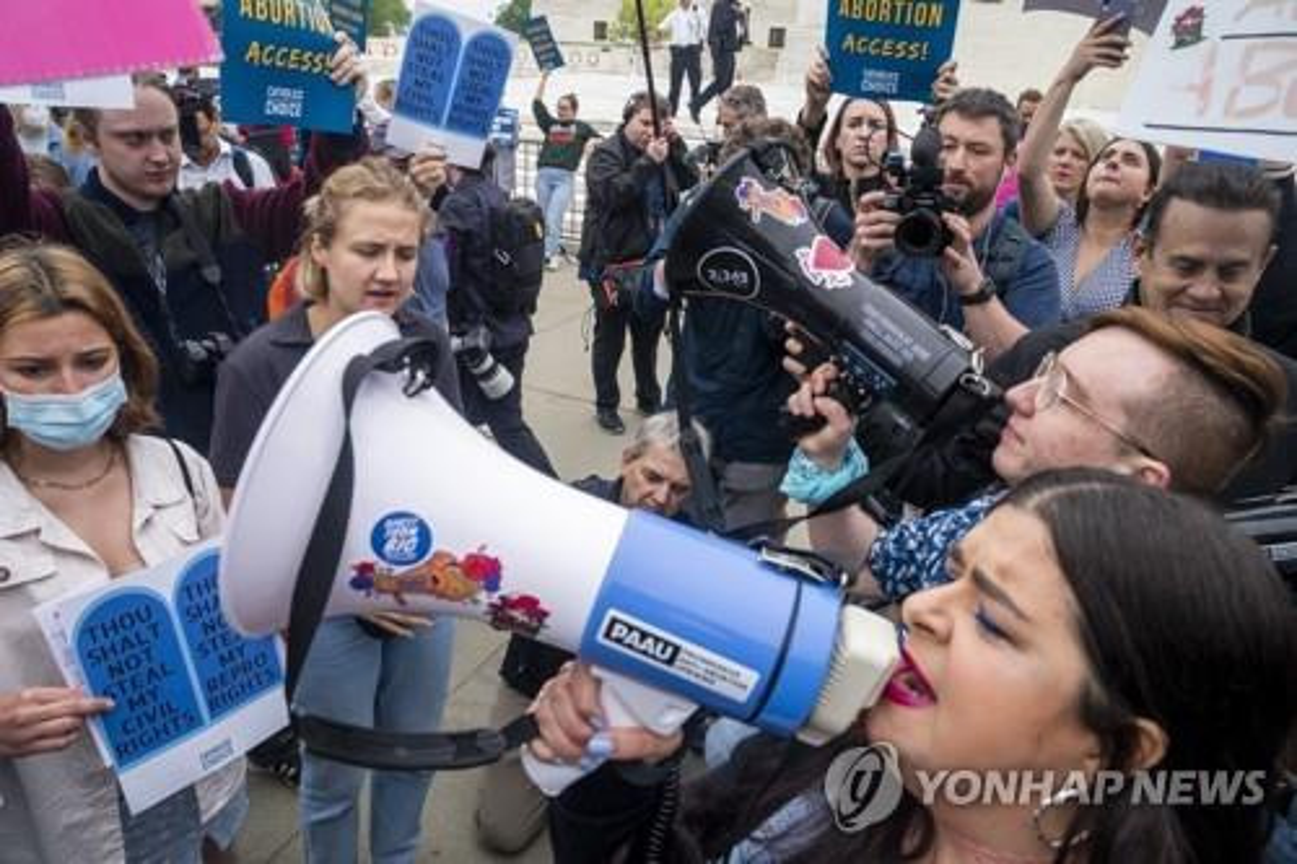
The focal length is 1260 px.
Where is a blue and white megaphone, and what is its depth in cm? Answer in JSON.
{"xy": [522, 559], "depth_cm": 79.3}
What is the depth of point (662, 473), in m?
1.48
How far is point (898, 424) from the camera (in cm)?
101.2
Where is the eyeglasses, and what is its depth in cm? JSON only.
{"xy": [1059, 393], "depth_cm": 103.4}
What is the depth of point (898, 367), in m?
1.01
